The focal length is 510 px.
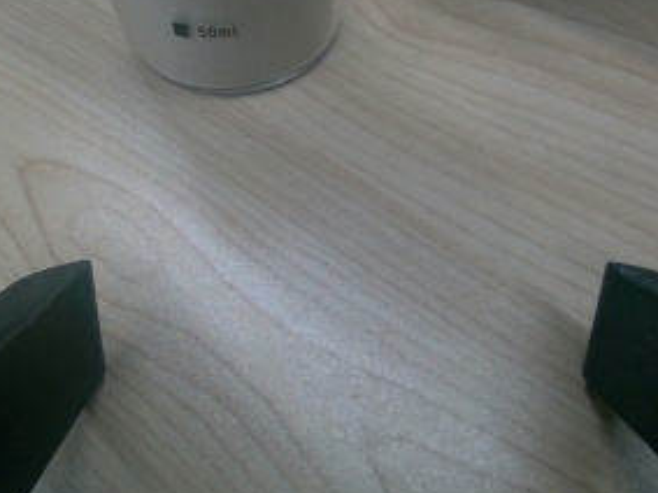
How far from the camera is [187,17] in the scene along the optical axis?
0.351ft

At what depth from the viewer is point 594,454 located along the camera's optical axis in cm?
9.0

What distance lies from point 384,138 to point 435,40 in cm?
3.7

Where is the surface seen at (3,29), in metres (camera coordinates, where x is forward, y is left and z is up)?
(0.136, 0.091, 0.061)

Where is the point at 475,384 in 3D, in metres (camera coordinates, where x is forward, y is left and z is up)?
(0.095, -0.027, -0.026)

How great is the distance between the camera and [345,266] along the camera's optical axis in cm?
10.5

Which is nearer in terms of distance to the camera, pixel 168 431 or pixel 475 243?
pixel 168 431

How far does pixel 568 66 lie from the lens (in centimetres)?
13.5

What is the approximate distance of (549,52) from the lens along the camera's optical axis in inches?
5.41

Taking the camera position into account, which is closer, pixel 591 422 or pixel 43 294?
pixel 43 294

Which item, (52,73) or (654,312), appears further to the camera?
(52,73)

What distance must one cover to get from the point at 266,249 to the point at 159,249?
2.3 centimetres

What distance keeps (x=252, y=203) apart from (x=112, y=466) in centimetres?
5.8

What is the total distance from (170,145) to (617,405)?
0.102 m

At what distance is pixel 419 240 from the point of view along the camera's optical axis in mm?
109

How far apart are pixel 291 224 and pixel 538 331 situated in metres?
0.054

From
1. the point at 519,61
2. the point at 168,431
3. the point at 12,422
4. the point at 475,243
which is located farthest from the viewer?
the point at 519,61

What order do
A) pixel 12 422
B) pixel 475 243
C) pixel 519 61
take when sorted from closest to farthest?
pixel 12 422, pixel 475 243, pixel 519 61

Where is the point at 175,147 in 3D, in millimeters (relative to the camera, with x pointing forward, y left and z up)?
(118, 37, 24)

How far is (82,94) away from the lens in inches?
4.93

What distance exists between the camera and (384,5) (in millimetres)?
144

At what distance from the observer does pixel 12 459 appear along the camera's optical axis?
0.059 m

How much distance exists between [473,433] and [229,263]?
0.056m
